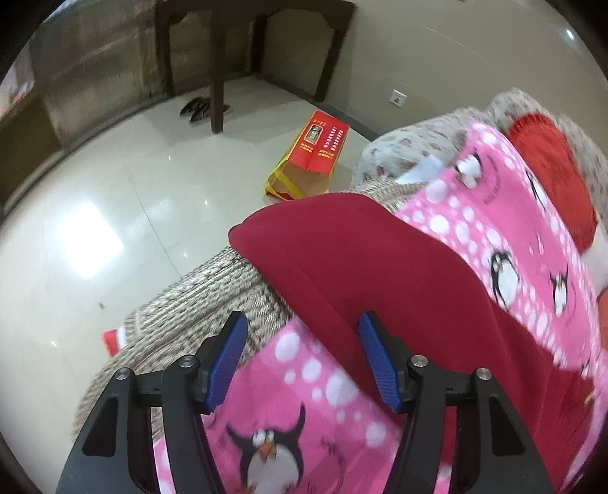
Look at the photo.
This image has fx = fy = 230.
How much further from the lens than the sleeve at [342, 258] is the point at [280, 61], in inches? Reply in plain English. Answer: Around 47.1 inches deeper.
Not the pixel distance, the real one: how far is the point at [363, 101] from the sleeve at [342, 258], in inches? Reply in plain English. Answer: Somewhere around 56.6 inches.
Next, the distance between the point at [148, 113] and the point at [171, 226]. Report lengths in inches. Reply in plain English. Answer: About 41.5 inches, straight-line.
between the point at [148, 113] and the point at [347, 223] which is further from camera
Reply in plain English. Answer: That's the point at [148, 113].
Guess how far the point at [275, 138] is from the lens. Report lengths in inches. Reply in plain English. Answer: Depth: 42.9 inches.
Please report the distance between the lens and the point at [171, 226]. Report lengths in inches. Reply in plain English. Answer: That's 29.9 inches.
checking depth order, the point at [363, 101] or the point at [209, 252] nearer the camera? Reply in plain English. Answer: The closer one is the point at [209, 252].
